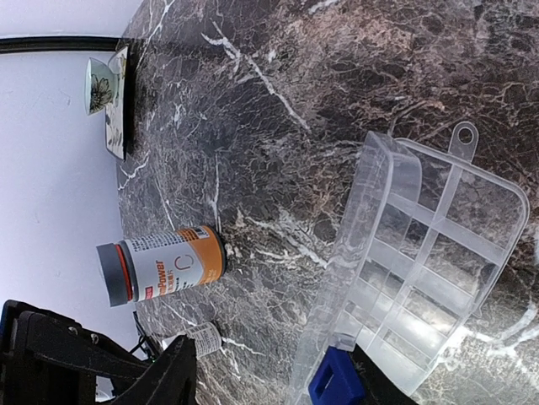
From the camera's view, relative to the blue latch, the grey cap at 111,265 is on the left.
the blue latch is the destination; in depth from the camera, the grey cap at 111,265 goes closer
